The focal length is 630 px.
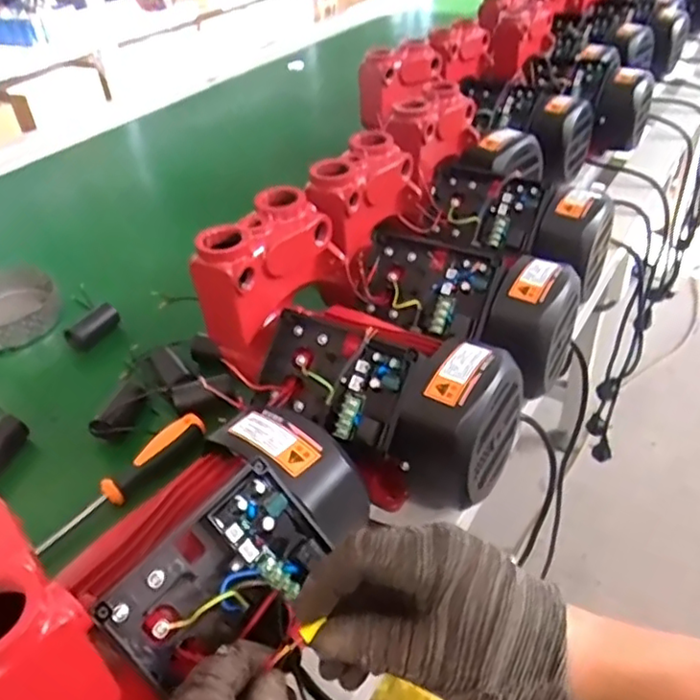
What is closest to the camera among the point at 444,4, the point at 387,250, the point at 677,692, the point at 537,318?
the point at 677,692

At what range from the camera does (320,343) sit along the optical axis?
1.672ft

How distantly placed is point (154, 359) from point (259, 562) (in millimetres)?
340

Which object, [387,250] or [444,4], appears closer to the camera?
[387,250]

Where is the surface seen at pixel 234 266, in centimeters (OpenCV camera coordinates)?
(-8.4, -6.1, 46.3)

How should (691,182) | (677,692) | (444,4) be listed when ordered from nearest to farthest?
(677,692) → (691,182) → (444,4)

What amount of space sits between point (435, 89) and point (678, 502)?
41.35 inches

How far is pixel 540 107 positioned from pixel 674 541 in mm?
897

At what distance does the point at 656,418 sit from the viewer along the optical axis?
1.467 m

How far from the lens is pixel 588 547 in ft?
4.044

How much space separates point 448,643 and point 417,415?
17.3cm

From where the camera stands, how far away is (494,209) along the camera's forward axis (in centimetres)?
68.7

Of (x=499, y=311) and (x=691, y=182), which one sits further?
(x=691, y=182)

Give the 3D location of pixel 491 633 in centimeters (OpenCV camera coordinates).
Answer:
(6.7, 13.5, 30.2)

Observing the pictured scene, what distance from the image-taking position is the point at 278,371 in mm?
532

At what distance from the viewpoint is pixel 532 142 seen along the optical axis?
31.83 inches

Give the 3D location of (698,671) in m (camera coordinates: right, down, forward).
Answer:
(0.169, 0.156, 0.307)

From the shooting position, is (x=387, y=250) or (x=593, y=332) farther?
(x=593, y=332)

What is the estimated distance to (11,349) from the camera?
731mm

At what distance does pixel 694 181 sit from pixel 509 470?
0.800 meters

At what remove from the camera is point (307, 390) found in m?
0.513

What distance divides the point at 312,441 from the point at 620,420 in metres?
1.214

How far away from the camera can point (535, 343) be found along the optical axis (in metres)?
0.553
